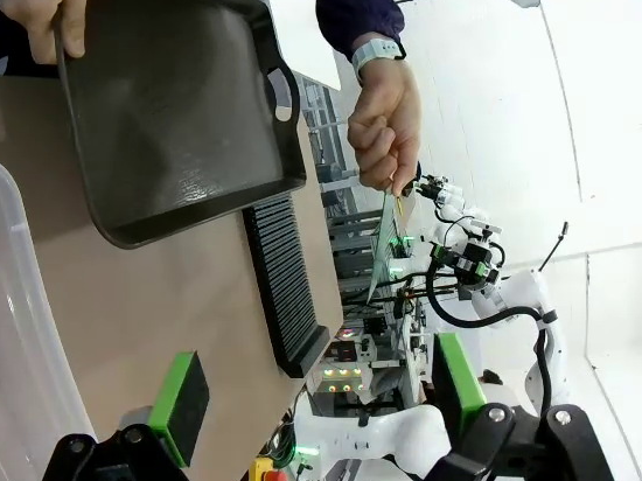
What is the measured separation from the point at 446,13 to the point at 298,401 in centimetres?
405.2

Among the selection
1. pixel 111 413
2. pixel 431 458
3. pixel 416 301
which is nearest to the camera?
pixel 111 413

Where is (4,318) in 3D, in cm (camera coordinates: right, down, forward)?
(-23.4, 5.9, 24.7)

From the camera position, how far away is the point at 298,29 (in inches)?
46.11

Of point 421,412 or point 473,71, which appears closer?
point 421,412

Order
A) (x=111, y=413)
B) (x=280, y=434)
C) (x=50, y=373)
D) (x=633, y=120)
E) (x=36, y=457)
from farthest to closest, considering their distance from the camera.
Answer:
(x=633, y=120)
(x=280, y=434)
(x=111, y=413)
(x=36, y=457)
(x=50, y=373)

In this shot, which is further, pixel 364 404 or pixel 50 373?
pixel 364 404

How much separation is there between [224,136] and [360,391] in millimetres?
2950

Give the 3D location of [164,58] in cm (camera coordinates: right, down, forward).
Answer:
(-16.0, -18.6, 38.6)

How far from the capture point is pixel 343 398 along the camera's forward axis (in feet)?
11.872

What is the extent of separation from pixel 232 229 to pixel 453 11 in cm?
410.8

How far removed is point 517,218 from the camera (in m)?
4.113

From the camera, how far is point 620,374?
3663mm

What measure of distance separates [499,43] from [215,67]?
4147 millimetres

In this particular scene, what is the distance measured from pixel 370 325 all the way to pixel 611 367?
3.240m

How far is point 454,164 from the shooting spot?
13.689 ft

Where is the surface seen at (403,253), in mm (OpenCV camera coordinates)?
(554, 91, 2810)

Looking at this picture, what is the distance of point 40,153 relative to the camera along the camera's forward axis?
1.110 feet

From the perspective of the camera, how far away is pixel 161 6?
37.9 centimetres

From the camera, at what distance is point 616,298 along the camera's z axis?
393.7 centimetres

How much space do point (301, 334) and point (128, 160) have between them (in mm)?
571

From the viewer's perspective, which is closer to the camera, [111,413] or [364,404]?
[111,413]

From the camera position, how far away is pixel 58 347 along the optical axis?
23.8 centimetres
